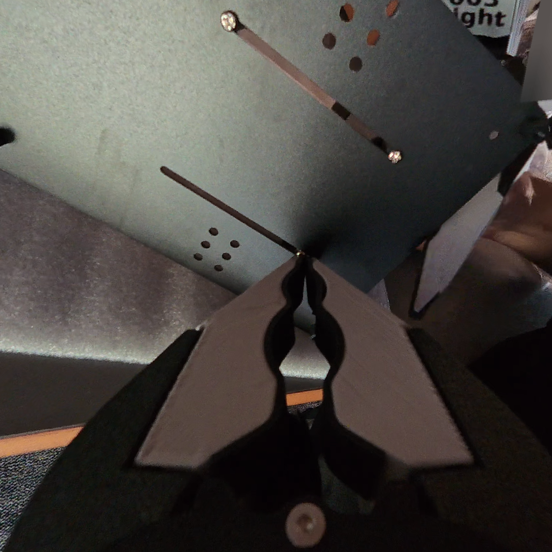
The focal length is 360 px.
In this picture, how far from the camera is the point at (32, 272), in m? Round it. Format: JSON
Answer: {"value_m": 0.15}
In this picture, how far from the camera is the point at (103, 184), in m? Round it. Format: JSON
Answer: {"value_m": 0.16}
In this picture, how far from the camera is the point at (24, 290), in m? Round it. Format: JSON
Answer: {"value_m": 0.14}
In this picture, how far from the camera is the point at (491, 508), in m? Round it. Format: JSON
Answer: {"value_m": 0.05}
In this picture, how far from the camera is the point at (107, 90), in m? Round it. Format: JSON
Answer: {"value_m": 0.14}
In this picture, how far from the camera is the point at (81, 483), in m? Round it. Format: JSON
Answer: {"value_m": 0.06}
